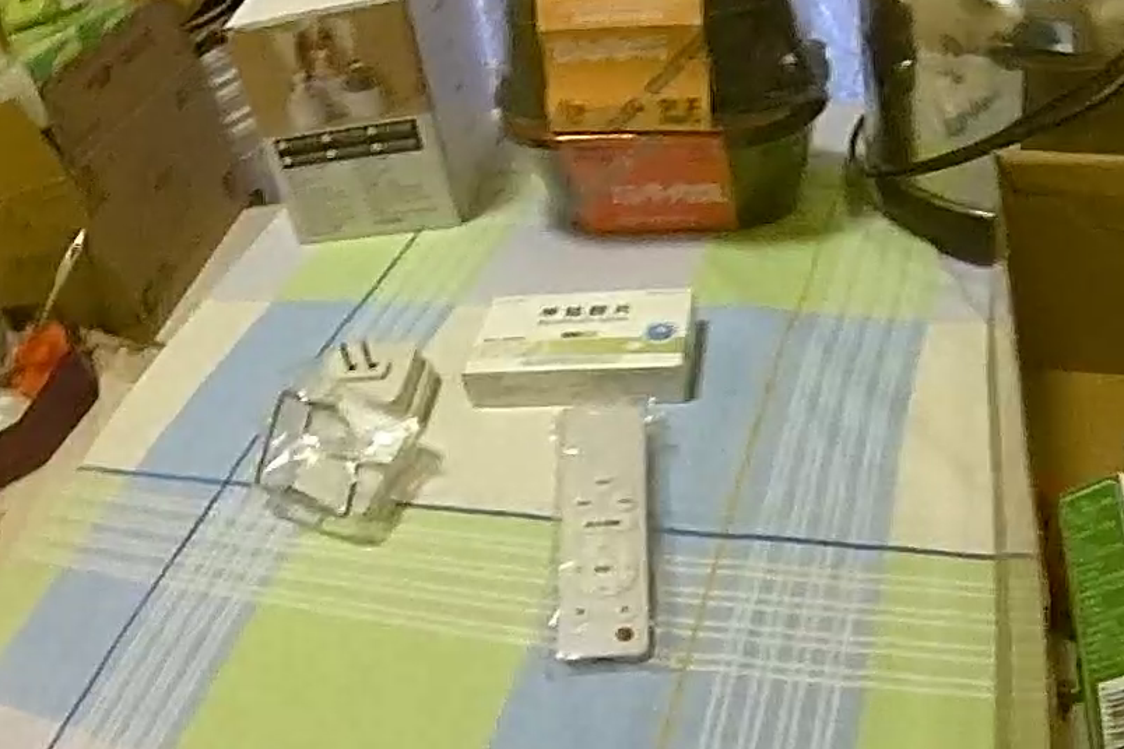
1. If the image were rotated 180 degrees in its own plane, which side of the remote control would the kettle be on, left or right?
left
2. Measured horizontally, which is nearer the left border of the photo: the kettle or the remote control?
the remote control
